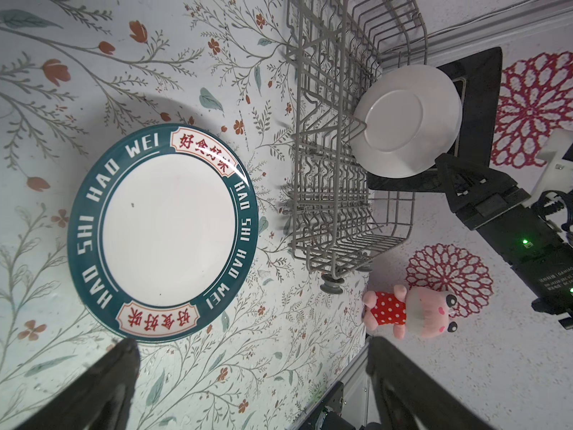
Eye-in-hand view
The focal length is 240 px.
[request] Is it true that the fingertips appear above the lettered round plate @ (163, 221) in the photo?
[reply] No.
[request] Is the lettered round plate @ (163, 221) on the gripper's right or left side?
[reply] Left.
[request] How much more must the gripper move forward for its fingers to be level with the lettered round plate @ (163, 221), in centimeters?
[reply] 12.7 cm.
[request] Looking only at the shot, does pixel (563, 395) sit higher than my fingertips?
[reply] No.
